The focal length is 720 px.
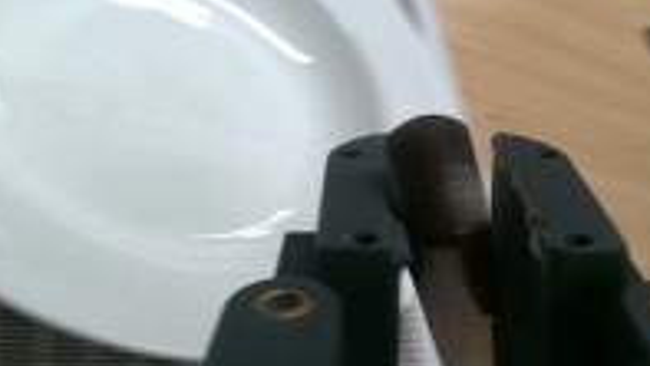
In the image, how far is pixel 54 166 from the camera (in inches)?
8.84

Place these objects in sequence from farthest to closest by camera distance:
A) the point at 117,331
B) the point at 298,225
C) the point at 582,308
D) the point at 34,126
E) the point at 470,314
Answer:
the point at 298,225 → the point at 34,126 → the point at 117,331 → the point at 470,314 → the point at 582,308

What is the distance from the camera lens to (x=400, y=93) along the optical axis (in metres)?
0.286

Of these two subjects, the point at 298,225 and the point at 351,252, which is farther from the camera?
the point at 298,225

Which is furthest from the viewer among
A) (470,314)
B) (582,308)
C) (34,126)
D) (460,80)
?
(460,80)

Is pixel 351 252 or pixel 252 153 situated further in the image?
pixel 252 153

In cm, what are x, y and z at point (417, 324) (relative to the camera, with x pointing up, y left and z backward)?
(-5.4, -3.5, -26.7)

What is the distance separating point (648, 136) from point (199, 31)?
30.6 centimetres

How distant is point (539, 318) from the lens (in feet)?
0.264

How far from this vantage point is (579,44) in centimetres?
46.4

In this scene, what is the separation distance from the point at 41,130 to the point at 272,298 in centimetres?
17.5

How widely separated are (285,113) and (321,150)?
2.0 cm

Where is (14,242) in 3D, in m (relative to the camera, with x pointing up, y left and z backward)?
(-0.014, 0.074, -0.179)

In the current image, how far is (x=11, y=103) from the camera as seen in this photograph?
0.228 meters

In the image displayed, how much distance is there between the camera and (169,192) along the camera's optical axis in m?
0.239

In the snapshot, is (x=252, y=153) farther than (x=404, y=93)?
No

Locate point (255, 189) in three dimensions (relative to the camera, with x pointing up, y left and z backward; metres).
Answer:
(-0.003, 0.024, -0.256)

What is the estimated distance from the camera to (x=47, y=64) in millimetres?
242

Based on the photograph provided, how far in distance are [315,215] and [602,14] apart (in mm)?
353

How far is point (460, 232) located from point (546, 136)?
311mm

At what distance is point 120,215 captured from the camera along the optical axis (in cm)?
22.5

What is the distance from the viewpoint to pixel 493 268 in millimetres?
97
